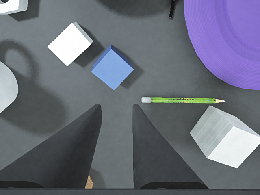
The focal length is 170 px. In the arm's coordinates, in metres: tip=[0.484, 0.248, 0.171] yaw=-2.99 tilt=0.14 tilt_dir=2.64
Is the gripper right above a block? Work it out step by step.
Block: pixel (112, 67)
Going straight down, the gripper lands at: (114, 79)
Error right in the image ≈ -0.002 m
Error up in the image ≈ 0.013 m
Image right, in the arm's axes = (cos(yaw), sin(yaw)) = (cos(-2.99), sin(-2.99)) = (-0.989, -0.151)
Image up, in the arm's axes = (-sin(yaw), cos(yaw)) = (0.151, -0.989)
Move = error right * image right + error up * image up = -0.002 * (-0.989, -0.151) + 0.013 * (0.151, -0.989) = (0.004, -0.013) m
New position = tip + move = (0.484, 0.248) + (0.004, -0.013) = (0.488, 0.235) m
Distance to move = sqrt(0.004^2 + (-0.013)^2) = 0.014 m
Lined up (within 0.02 m)? 0.014 < 0.02, so yes
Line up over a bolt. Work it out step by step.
Bolt: pixel (172, 8)
Going straight down, the gripper lands at: (114, 79)
Error right in the image ≈ 0.070 m
Error up in the image ≈ 0.073 m
Image right, in the arm's axes = (cos(yaw), sin(yaw)) = (cos(-2.99), sin(-2.99)) = (-0.989, -0.151)
Image up, in the arm's axes = (-sin(yaw), cos(yaw)) = (0.151, -0.989)
Move = error right * image right + error up * image up = 0.070 * (-0.989, -0.151) + 0.073 * (0.151, -0.989) = (-0.058, -0.083) m
New position = tip + move = (0.484, 0.248) + (-0.058, -0.083) = (0.426, 0.165) m
Distance to move = sqrt((-0.058)^2 + (-0.083)^2) = 0.101 m
Lined up before the move (within 0.02 m)? 0.101 >= 0.02, so no
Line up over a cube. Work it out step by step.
Cube: pixel (224, 137)
Going straight down, the gripper lands at: (114, 79)
Error right in the image ≈ 0.138 m
Error up in the image ≈ -0.077 m
Image right, in the arm's axes = (cos(yaw), sin(yaw)) = (cos(-2.99), sin(-2.99)) = (-0.989, -0.151)
Image up, in the arm's axes = (-sin(yaw), cos(yaw)) = (0.151, -0.989)
Move = error right * image right + error up * image up = 0.138 * (-0.989, -0.151) + (-0.077) * (0.151, -0.989) = (-0.148, 0.055) m
New position = tip + move = (0.484, 0.248) + (-0.148, 0.055) = (0.336, 0.303) m
Distance to move = sqrt((-0.148)^2 + 0.055^2) = 0.158 m
Lined up before the move (within 0.02 m)? 0.158 >= 0.02, so no
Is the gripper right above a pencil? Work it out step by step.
Pencil: pixel (180, 100)
Going straight down, the gripper lands at: (114, 79)
Error right in the image ≈ 0.093 m
Error up in the image ≈ -0.045 m
Image right, in the arm's axes = (cos(yaw), sin(yaw)) = (cos(-2.99), sin(-2.99)) = (-0.989, -0.151)
Image up, in the arm's axes = (-sin(yaw), cos(yaw)) = (0.151, -0.989)
Move = error right * image right + error up * image up = 0.093 * (-0.989, -0.151) + (-0.045) * (0.151, -0.989) = (-0.099, 0.030) m
New position = tip + move = (0.484, 0.248) + (-0.099, 0.030) = (0.385, 0.278) m
Distance to move = sqrt((-0.099)^2 + 0.030^2) = 0.103 m
Lined up (within 0.02 m)? 0.103 >= 0.02, so no
